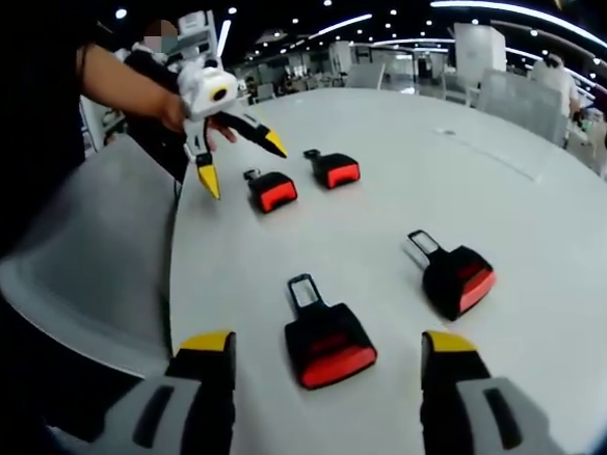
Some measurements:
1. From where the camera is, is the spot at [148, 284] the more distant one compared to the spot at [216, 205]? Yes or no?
no
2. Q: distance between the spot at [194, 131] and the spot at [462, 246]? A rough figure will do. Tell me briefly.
About 348 millimeters apart.
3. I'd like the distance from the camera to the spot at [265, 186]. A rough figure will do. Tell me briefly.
261 millimeters from the camera.
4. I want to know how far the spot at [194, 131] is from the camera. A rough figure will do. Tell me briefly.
266 millimeters or so.
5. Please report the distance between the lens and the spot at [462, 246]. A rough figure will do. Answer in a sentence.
It's 145 millimeters away.
